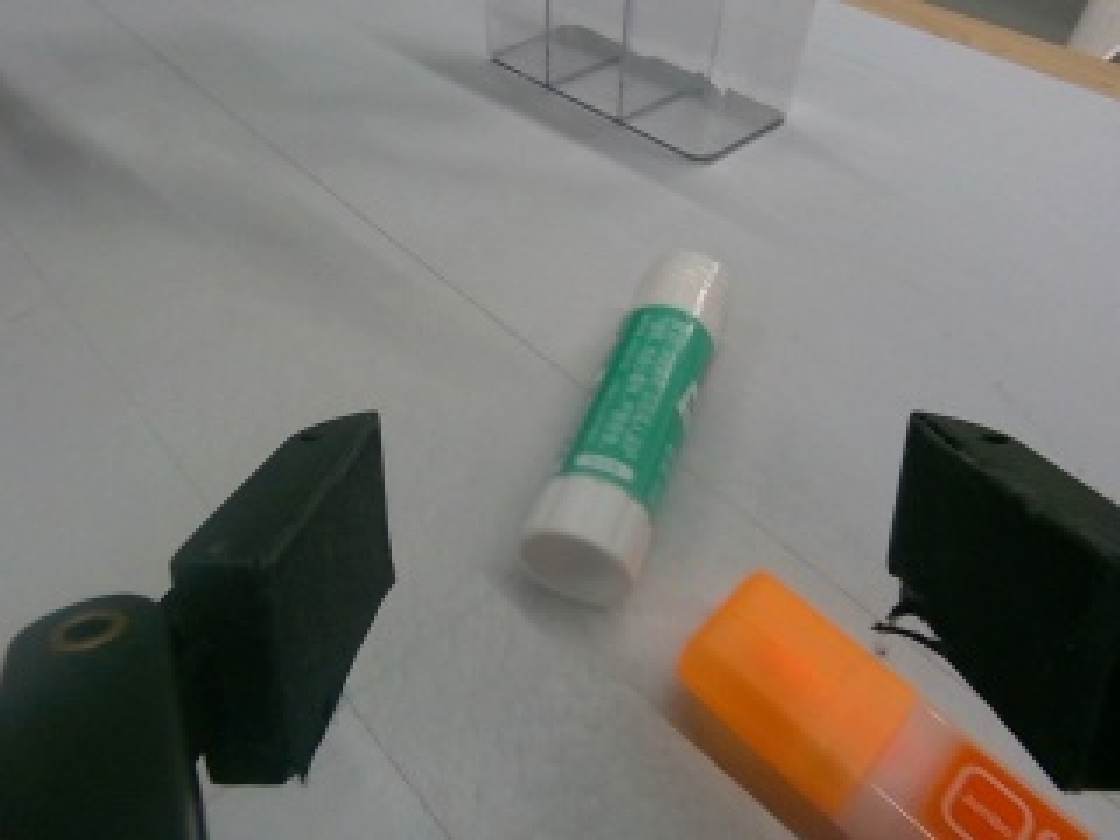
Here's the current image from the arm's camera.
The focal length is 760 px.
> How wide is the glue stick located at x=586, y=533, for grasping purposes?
2.1 cm
